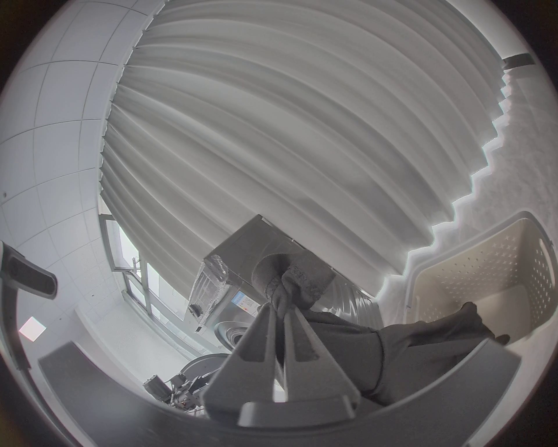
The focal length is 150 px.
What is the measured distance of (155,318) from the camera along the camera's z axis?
8.205ft

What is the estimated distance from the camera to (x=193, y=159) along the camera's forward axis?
72.4 centimetres

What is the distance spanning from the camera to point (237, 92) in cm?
54.4

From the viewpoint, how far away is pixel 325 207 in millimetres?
643

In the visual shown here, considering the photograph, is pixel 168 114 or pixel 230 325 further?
pixel 168 114

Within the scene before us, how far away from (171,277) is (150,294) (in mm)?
1897

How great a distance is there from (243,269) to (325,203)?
0.44m

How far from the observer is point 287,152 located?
66.4 cm

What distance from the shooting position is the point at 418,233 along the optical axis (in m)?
0.58

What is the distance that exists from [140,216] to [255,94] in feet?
4.36

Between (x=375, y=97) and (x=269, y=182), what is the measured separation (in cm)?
63.2

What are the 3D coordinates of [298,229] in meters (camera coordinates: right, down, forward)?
(0.094, 0.030, 0.733)

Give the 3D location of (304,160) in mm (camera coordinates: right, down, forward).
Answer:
(116, -290, 662)

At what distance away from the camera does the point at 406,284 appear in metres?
0.62

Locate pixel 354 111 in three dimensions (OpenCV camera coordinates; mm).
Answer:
(295, -441, 473)

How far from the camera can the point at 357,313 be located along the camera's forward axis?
1.758ft

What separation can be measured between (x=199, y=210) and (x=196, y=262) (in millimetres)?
402

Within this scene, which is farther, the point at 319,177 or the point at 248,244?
the point at 319,177

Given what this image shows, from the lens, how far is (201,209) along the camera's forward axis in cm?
92.9

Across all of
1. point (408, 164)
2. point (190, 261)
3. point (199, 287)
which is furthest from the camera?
point (190, 261)

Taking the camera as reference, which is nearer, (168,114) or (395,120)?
(395,120)

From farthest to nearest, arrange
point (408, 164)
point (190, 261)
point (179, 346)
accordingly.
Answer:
point (179, 346) > point (190, 261) > point (408, 164)

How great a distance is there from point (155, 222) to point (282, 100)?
1208mm
